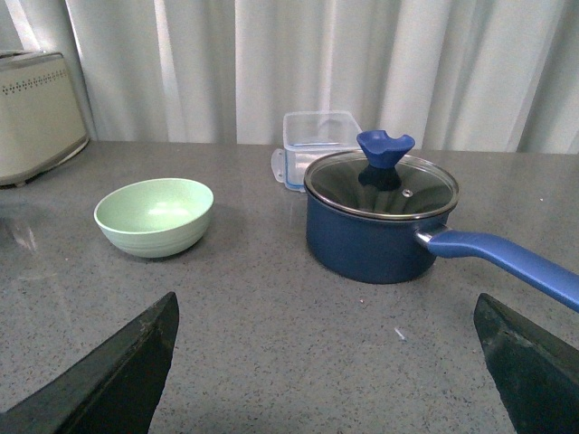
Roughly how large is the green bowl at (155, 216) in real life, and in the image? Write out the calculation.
Actual size ≈ 12.5 cm
Opposite edges: (94, 218), (210, 218)
Apparent size = 210 - 94 = 116 px
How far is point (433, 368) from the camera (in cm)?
30.1
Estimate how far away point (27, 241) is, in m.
0.46
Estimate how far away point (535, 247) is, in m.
0.46
